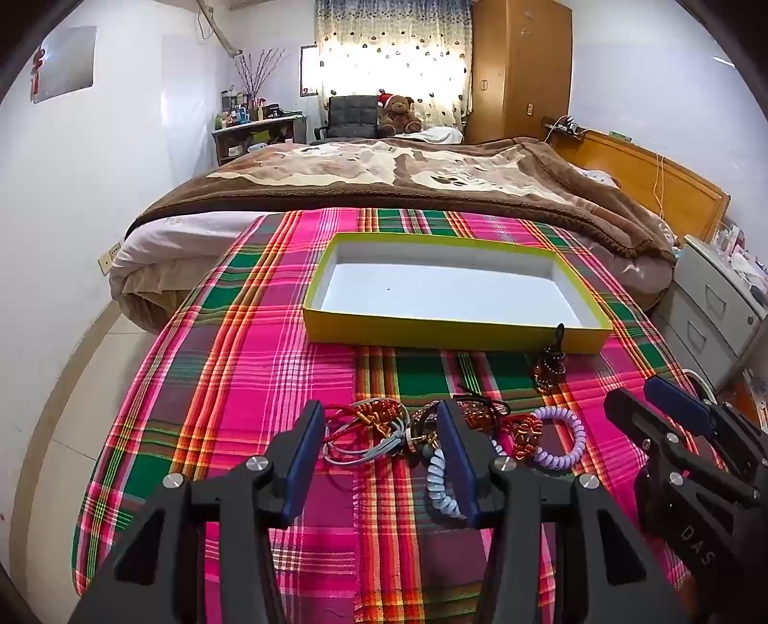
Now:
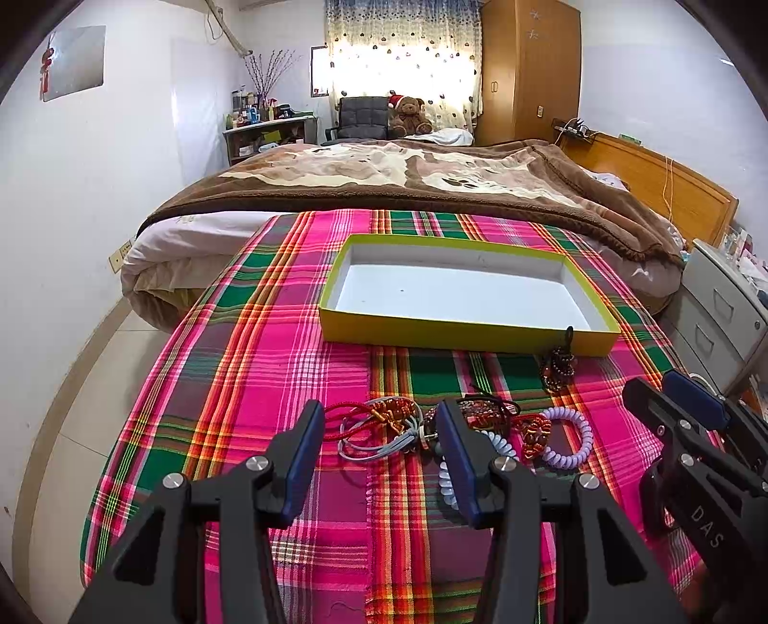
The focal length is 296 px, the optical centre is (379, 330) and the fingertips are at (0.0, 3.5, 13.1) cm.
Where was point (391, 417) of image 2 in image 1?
[377, 420]
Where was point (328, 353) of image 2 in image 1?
[313, 354]
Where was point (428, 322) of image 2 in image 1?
[416, 321]
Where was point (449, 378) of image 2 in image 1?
[436, 379]
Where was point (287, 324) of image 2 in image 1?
[272, 325]
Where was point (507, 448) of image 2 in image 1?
[498, 449]
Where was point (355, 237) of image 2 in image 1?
[341, 236]
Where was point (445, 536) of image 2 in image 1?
[434, 541]
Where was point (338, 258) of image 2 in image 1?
[323, 257]
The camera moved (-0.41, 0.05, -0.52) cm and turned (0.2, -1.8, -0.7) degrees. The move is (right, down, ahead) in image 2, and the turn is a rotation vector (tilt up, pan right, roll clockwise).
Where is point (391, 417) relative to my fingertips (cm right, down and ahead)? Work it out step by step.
Same point in image 1: (377, 420)
Lens distortion: small
Without the rotation = (377, 420) rotated by (-0.2, 1.8, 0.7) degrees = (385, 421)
Parallax in x = 385 - 391 = -6 px, too small to triangulate
Depth by eye ≈ 18.6 cm
Right of the camera ≈ 0.8 cm
Down from the camera ≈ 5.7 cm
Offset = (right, down, depth) - fingertips = (0.8, 5.7, 18.6) - (0.0, 3.5, 13.1) = (0.8, 2.2, 5.5) cm
Between the fingers? no
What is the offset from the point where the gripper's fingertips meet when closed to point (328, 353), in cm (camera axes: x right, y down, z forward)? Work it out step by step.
Same point in image 1: (313, 354)
Lens distortion: small
Without the rotation = (313, 354) rotated by (-0.2, 1.8, 0.7) degrees = (322, 354)
Parallax in x = 322 - 328 = -6 px, too small to triangulate
Depth by eye ≈ 23.9 cm
Right of the camera = (x - centre x) · depth / focal length = (328 - 379) · 23.9 / 296 = -4.1 cm
Down from the camera = (y - centre y) · depth / focal length = (353 - 330) · 23.9 / 296 = 1.9 cm
Offset = (right, down, depth) - fingertips = (-4.1, 1.9, 23.9) - (0.0, 3.5, 13.1) = (-4.1, -1.6, 10.8) cm
Between the fingers? no
